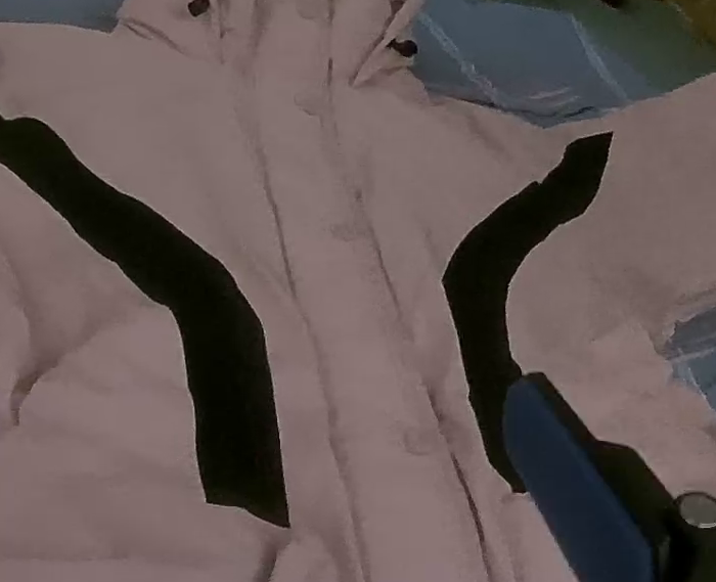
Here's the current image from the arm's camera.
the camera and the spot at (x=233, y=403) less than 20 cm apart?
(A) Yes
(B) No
B

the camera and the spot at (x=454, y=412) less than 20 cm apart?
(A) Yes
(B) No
B

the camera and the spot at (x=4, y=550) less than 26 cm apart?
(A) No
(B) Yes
B

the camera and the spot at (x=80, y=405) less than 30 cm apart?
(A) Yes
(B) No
A

